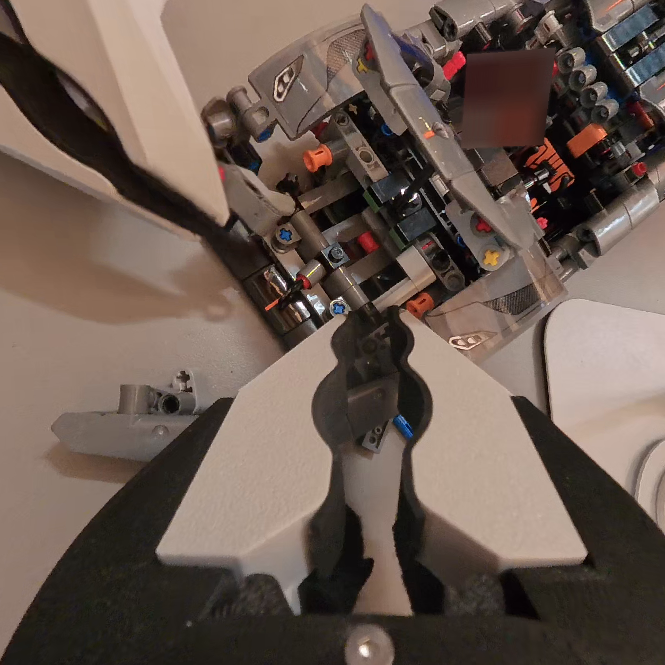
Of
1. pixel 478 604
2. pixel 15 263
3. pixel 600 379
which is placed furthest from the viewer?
pixel 600 379

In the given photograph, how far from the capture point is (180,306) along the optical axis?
6.07 inches

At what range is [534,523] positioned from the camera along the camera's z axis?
0.064m

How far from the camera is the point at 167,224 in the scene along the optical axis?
122mm

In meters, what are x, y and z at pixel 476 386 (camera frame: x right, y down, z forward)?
(0.034, 0.013, 0.095)

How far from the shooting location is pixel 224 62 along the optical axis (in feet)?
0.614

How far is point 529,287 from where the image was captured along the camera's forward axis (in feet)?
0.463

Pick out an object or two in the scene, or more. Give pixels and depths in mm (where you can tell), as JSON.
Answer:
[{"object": "lego car", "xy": [443, 177], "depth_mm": 117}, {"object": "blue pin", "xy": [403, 427]}]

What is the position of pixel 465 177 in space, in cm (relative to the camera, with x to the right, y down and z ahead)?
(3.9, -4.3, 12.1)

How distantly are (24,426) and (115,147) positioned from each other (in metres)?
0.082

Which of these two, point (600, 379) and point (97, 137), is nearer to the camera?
point (97, 137)

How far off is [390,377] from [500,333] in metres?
0.040

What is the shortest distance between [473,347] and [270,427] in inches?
3.20

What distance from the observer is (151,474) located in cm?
7.8

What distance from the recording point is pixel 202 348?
0.500 ft

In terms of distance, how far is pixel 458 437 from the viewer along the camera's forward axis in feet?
0.266

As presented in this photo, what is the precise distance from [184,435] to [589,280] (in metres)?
0.225

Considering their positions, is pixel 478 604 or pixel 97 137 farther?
pixel 97 137
